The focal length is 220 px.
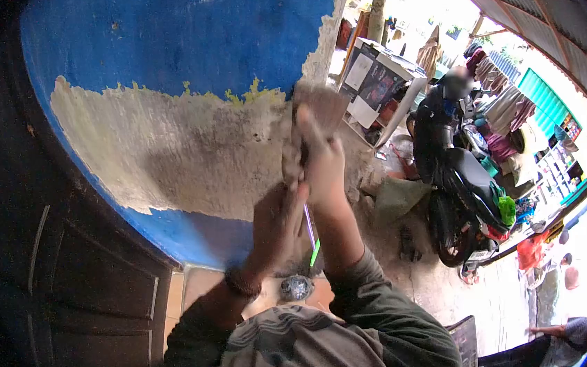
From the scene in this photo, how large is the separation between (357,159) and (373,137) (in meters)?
0.314

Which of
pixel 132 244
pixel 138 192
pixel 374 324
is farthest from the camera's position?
pixel 132 244

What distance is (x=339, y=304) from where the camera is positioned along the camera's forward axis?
312 mm

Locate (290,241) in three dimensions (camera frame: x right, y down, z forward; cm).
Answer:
(-0.3, 7.0, 25.1)

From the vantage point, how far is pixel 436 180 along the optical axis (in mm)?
1441

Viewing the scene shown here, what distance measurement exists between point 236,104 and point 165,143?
171mm

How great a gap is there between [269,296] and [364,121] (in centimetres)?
168.5

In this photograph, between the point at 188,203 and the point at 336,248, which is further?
the point at 188,203

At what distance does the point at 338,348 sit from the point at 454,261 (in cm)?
182.0

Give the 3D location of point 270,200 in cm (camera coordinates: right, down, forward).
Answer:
(-2.8, 2.0, 26.0)

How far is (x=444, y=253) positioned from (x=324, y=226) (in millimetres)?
1779

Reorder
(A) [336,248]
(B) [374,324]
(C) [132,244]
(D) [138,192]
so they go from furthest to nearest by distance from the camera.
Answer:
(C) [132,244] → (D) [138,192] → (A) [336,248] → (B) [374,324]

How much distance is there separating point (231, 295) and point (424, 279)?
5.594ft

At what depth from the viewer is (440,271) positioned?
142.8 cm

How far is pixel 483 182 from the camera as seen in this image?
3.113ft

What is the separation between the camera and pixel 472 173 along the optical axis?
106.4 cm

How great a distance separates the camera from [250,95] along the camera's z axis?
0.257 metres

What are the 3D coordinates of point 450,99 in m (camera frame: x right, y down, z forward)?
(1.307, -0.714, 1.336)

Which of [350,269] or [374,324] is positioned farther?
[350,269]

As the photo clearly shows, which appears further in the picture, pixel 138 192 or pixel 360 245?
pixel 138 192

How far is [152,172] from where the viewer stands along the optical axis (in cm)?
40.7

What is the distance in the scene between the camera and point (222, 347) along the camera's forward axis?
10.29 inches

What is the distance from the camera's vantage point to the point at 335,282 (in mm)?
320
